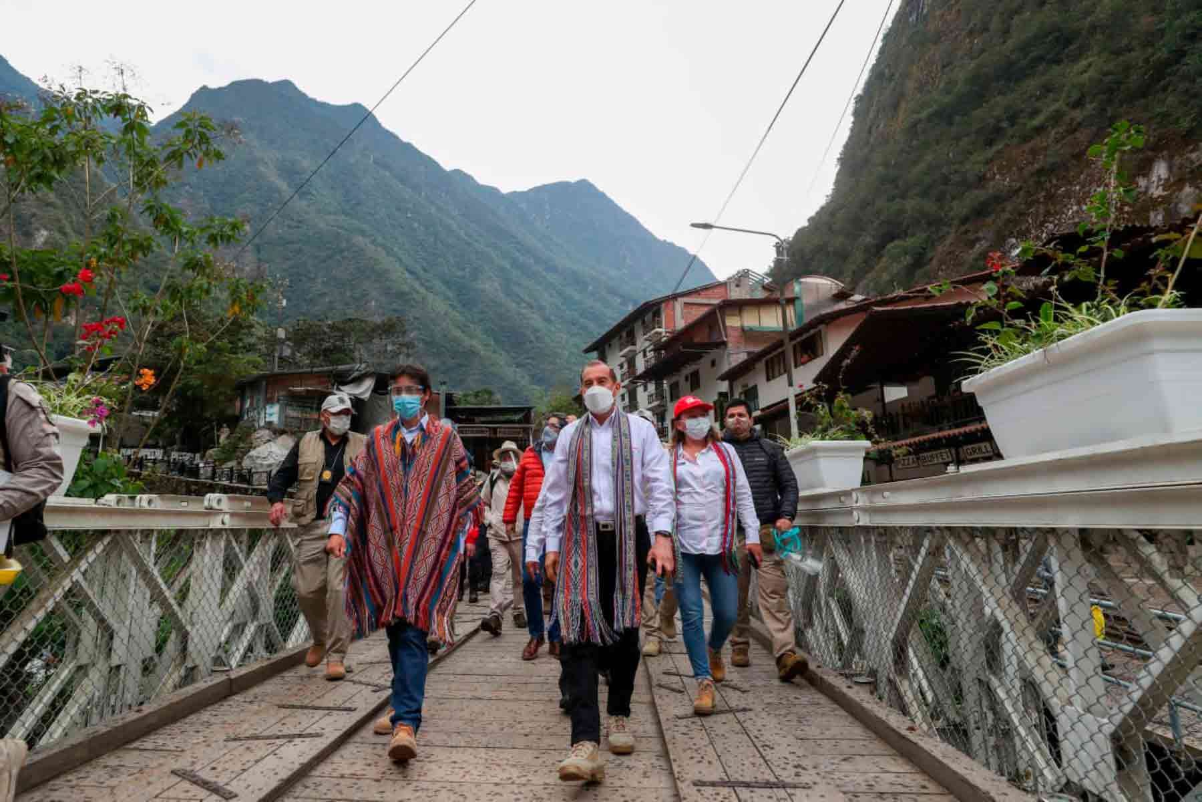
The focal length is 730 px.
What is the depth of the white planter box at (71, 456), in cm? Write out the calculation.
Edges: (61, 415), (63, 497)
True size ≈ 36.5 cm
Size in pixels = √((63 - 61)² + (497 - 415)²) = 82 px
Distance = focal length × true size / size in pixels = 730 × 36.5 / 82 = 324.9 cm
